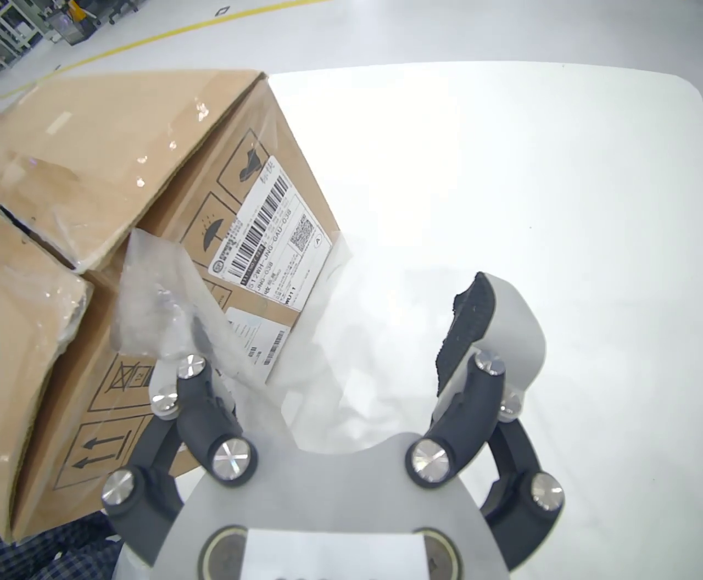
Prompt: What's the distance to the spot at (600, 392) from the camera position?
Response: 17.6 cm

Prompt: How far away from the viewer does the spot at (275, 308) sit?
Response: 21.7 cm

Prompt: I want to know how far the spot at (534, 294) is from the camera.
Response: 20.8 cm

Prompt: how far the spot at (600, 392) from the spot at (261, 162)
Response: 28.1 cm

Prompt: From where this photo was taken, how far away is the spot at (485, 352)?
Response: 7.5 cm

Prompt: For the spot at (158, 330) and the spot at (594, 109), whose distance to the camera is larger?
Response: the spot at (594, 109)

Prompt: distance the spot at (158, 330) and the spot at (594, 109)
Response: 41.4 cm

